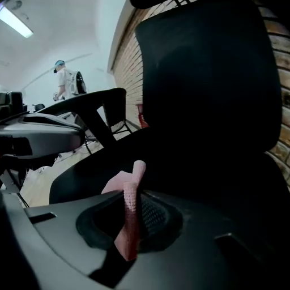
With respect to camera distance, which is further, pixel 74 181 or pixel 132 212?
pixel 74 181

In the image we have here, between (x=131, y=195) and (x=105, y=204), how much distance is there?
1.36 inches

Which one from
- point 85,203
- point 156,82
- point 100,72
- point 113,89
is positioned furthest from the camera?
point 100,72

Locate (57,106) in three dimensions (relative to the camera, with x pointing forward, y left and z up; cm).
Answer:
(14.4, 22.4, 10.3)

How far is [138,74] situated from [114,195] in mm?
1167

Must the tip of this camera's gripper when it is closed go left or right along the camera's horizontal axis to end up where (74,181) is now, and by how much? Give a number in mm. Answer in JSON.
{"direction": "left", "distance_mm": 152}

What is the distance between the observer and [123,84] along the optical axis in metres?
1.434

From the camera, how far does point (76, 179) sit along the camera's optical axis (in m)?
0.165

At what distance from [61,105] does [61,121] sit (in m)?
0.154

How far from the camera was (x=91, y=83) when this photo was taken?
1.737 metres

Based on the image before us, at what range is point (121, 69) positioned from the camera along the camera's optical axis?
1.215 m

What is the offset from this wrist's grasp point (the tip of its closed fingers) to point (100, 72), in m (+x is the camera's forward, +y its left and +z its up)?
(1.604, 1.107, 2.028)

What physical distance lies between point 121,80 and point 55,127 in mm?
1954

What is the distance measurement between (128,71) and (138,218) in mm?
1544

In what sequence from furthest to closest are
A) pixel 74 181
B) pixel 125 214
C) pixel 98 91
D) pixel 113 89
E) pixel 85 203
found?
pixel 113 89
pixel 98 91
pixel 74 181
pixel 125 214
pixel 85 203

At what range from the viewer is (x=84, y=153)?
4.082 feet

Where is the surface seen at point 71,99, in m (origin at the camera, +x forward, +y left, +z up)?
(0.169, 0.198, 0.129)

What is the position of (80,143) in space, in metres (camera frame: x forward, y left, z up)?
(0.080, 0.072, 0.001)

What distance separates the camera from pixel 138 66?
0.758 m

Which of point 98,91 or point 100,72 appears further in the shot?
point 100,72

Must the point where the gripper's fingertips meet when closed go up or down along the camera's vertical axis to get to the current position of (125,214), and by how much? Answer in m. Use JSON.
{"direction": "down", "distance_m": 0.033}

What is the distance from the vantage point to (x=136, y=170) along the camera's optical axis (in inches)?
4.55

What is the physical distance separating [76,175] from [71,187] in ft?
0.113

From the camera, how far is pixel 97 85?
183.0 cm

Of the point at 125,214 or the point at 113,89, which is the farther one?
the point at 113,89

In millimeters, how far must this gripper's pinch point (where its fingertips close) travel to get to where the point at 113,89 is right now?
605

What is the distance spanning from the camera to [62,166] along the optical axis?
1.032m
